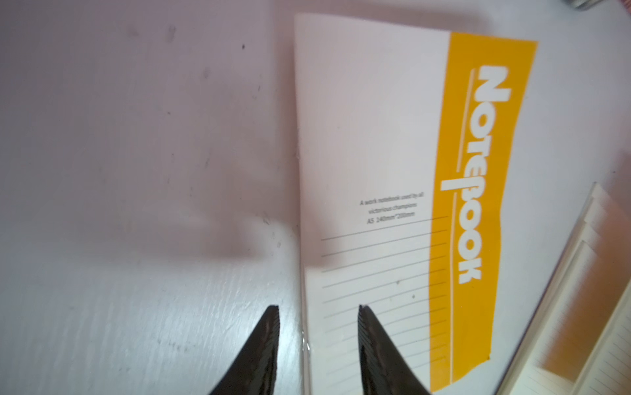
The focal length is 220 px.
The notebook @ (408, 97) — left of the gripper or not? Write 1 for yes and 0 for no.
0
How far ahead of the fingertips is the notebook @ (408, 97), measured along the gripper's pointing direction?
Approx. 0.061 meters
